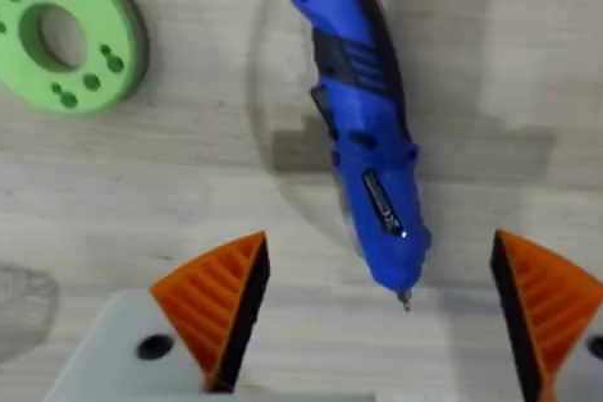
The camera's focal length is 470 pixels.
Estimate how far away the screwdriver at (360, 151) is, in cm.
30.0
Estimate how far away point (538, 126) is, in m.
0.324
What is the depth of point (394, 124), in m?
0.285
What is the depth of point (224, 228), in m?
0.346
